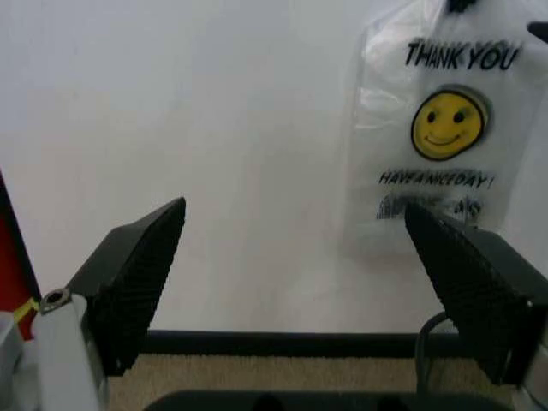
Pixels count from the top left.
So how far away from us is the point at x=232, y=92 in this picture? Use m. 0.46 meters
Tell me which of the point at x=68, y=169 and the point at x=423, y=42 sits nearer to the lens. the point at x=423, y=42
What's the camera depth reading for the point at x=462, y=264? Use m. 0.09 meters
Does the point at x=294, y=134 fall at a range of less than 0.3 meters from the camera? no
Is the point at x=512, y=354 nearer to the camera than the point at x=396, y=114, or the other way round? the point at x=512, y=354
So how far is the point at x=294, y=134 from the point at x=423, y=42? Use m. 0.22 meters
